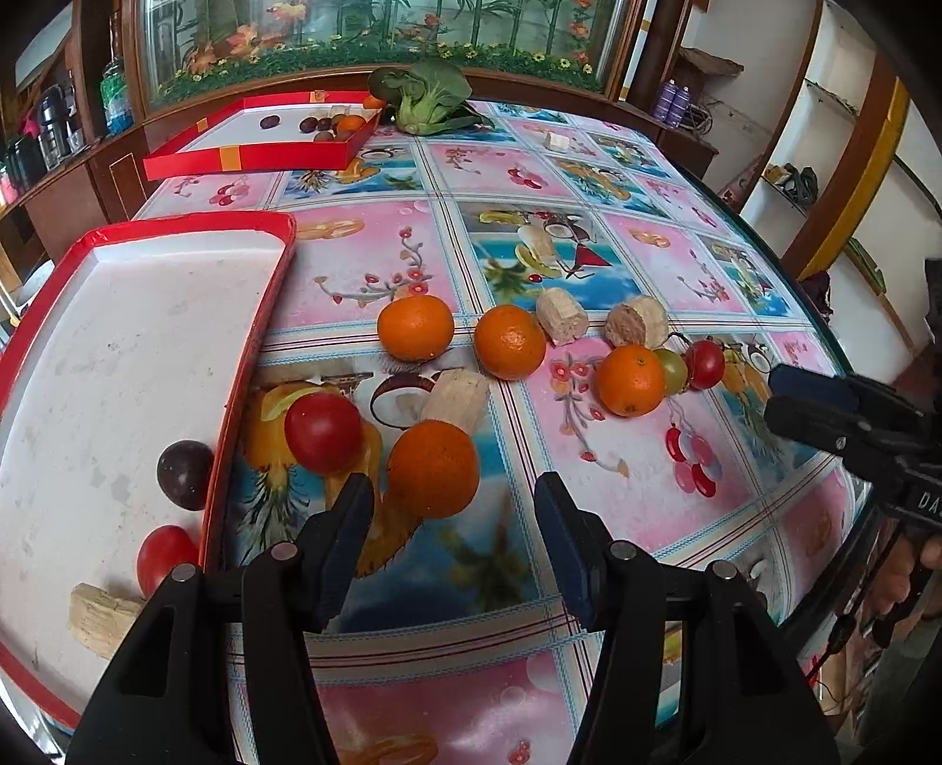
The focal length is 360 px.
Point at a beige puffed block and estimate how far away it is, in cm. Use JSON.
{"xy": [564, 319], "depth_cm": 18.0}
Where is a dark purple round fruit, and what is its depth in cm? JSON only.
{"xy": [184, 466], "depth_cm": 10.8}
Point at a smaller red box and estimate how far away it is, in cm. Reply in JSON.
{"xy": [256, 147], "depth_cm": 25.4}
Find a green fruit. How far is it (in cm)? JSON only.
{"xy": [675, 368], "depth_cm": 17.2}
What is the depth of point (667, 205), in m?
0.363
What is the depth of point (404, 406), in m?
0.164
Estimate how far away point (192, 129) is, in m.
0.294
